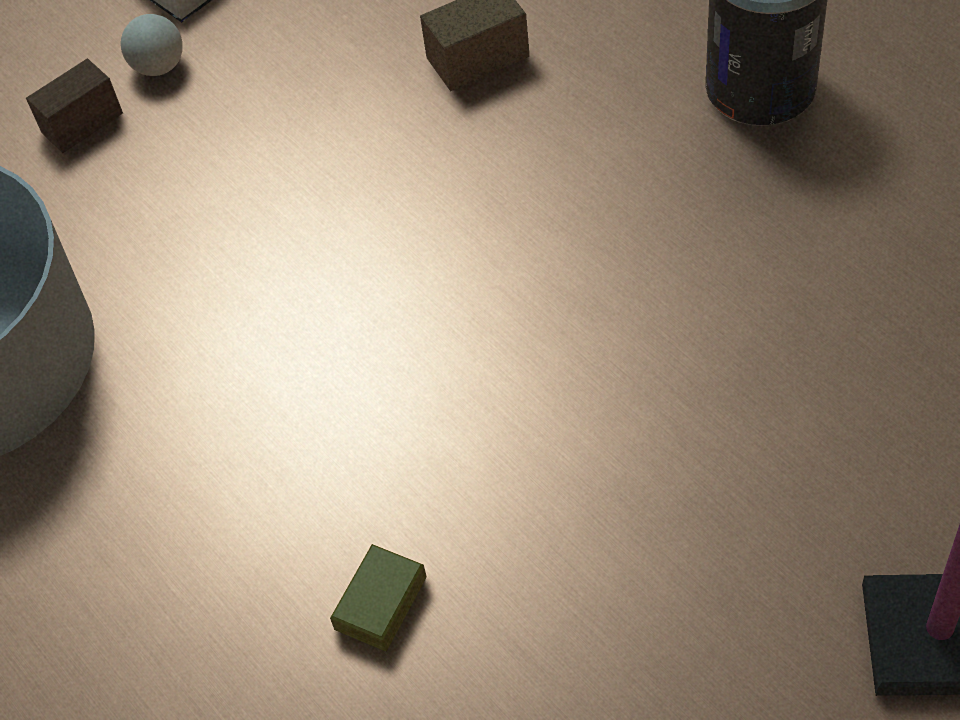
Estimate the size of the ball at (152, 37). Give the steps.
Real span ≈ 4.2 cm
Endpoints: (152, 14), (152, 75)
Apparent span = 75 - 14 = 61 px
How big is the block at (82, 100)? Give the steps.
Real span ≈ 5.8 cm
Endpoints: (39, 128), (110, 82)
Apparent span = √((110 - 39)² + (128 - 82)²) = 85 px
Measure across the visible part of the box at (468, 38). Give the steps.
Real span ≈ 7.7 cm
Endpoints: (426, 57), (525, 14)
Apparent span = √((525 - 426)² + (57 - 14)²) = 108 px
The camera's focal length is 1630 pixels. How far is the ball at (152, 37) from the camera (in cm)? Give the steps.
Distance from the camera = focal length · real span / apparent span = 1630 · 4.2 / 61 = 112.2 cm
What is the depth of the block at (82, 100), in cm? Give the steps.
Distance from the camera = focal length · real span / apparent span = 1630 · 5.8 / 85 = 111.2 cm
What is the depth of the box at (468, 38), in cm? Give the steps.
Distance from the camera = focal length · real span / apparent span = 1630 · 7.7 / 108 = 116.2 cm
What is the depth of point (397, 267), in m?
1.044
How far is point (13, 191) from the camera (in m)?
1.003
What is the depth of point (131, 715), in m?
0.886
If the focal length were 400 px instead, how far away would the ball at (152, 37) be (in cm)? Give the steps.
Distance from the camera = focal length · real span / apparent span = 400 · 4.2 / 61 = 27.5 cm
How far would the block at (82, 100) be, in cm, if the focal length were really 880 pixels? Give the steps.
Distance from the camera = focal length · real span / apparent span = 880 · 5.8 / 85 = 60.0 cm
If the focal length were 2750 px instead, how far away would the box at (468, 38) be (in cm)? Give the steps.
Distance from the camera = focal length · real span / apparent span = 2750 · 7.7 / 108 = 196.1 cm
